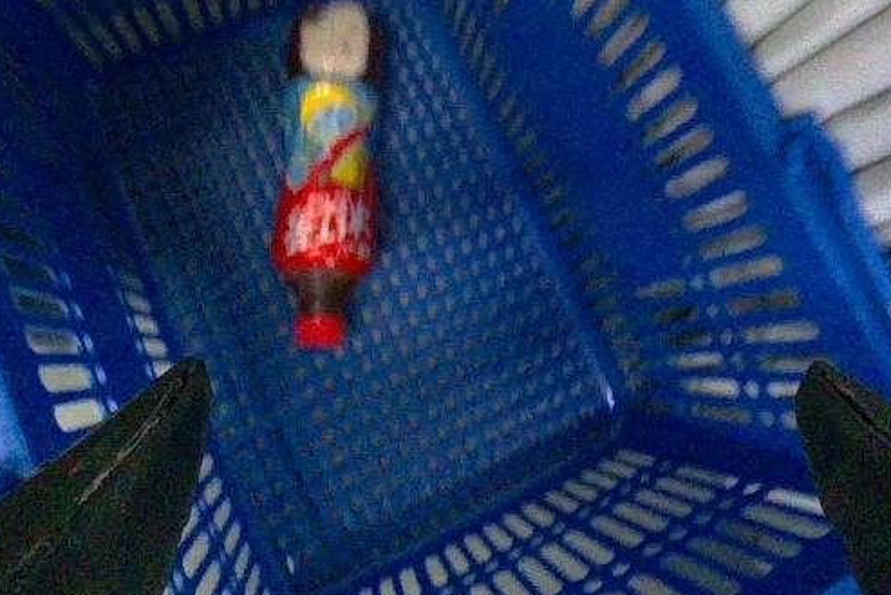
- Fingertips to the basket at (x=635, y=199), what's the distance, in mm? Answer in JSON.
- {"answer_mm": 310}
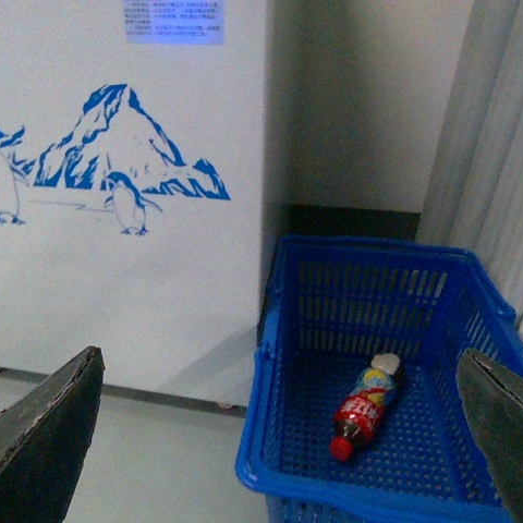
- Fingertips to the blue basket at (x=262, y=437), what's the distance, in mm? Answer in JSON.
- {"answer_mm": 369}
